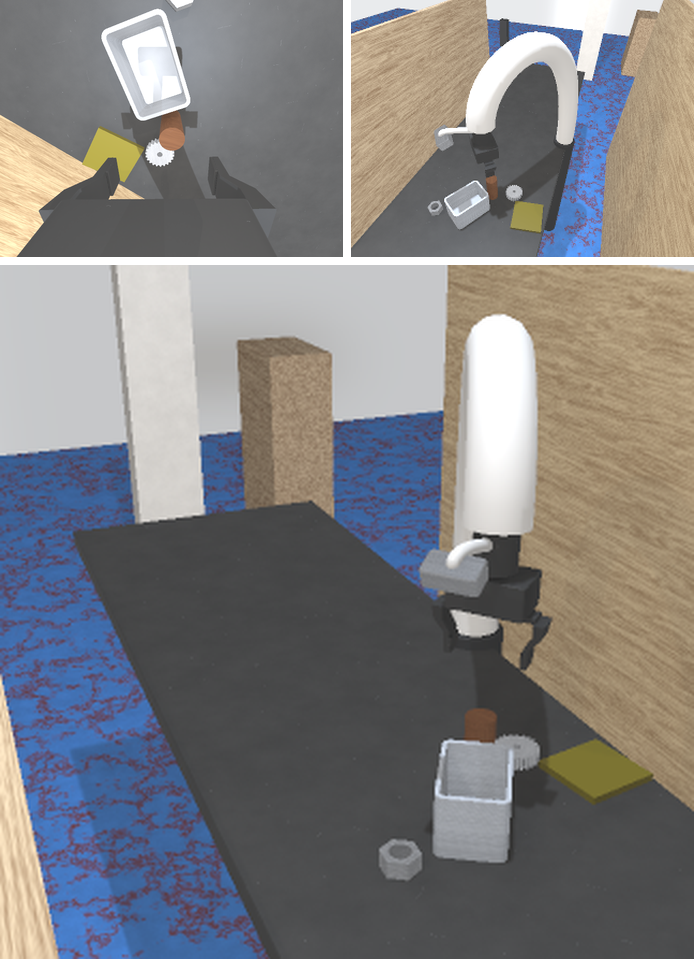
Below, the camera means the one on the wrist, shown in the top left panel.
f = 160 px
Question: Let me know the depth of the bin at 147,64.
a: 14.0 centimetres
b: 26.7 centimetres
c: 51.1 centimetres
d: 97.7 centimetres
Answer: b

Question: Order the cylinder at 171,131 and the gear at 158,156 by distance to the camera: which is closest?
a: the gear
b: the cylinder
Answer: b

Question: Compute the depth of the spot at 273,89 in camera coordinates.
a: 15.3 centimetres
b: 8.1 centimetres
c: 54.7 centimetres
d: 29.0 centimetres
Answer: d

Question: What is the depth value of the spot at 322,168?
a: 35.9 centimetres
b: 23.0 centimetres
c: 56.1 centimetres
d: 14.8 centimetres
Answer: a

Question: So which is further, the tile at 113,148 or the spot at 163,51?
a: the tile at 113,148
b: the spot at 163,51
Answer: a

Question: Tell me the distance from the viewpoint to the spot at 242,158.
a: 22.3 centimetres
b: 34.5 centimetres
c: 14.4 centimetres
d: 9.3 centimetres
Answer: b

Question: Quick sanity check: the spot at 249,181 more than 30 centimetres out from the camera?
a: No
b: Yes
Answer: b

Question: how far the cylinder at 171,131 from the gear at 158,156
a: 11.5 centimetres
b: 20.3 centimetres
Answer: a

